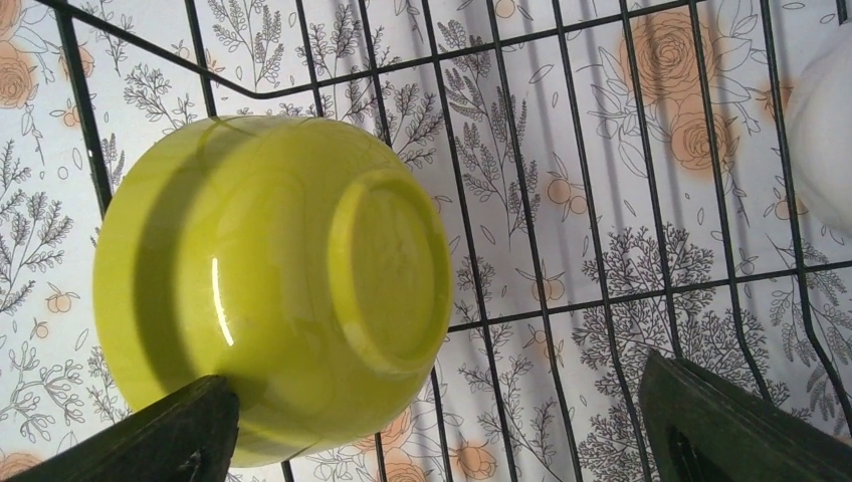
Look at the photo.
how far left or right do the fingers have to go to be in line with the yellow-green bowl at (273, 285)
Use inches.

left by 1.4

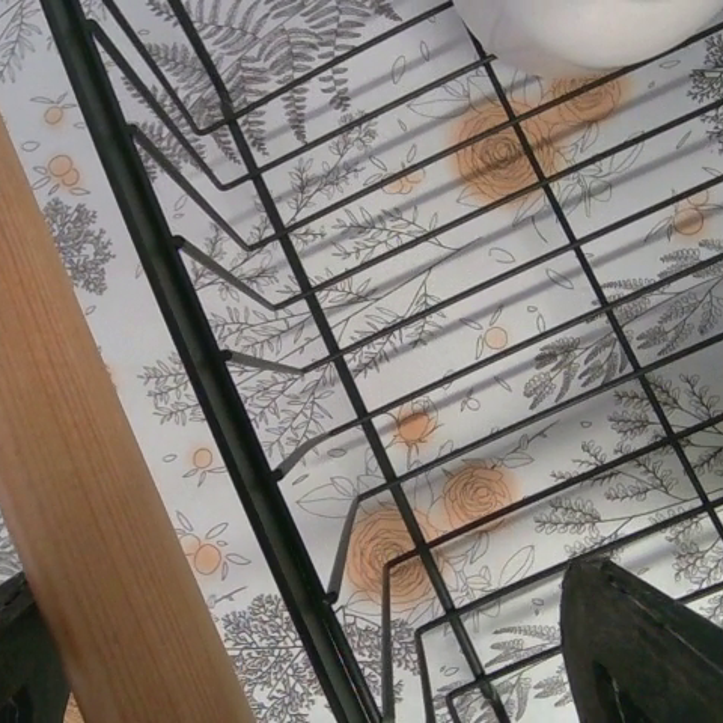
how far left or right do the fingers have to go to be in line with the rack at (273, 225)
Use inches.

left by 0.7

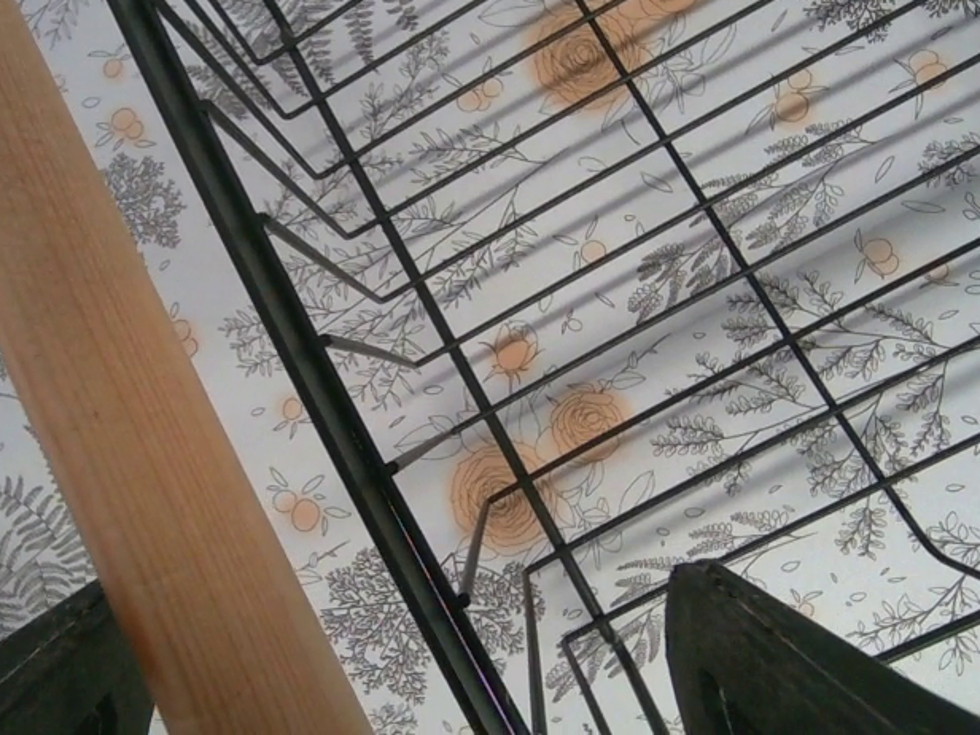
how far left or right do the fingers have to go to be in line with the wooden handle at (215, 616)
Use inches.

left by 0.8

